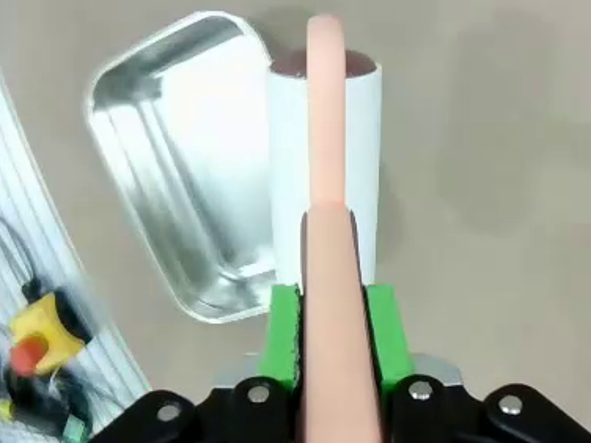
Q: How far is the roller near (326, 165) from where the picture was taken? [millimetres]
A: 166mm
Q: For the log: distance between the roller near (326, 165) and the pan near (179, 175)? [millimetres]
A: 260mm
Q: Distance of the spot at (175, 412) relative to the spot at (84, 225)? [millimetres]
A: 388mm
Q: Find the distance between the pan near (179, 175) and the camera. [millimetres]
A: 408mm
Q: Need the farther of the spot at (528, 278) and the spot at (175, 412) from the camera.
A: the spot at (528, 278)
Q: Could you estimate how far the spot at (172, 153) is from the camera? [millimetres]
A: 404mm
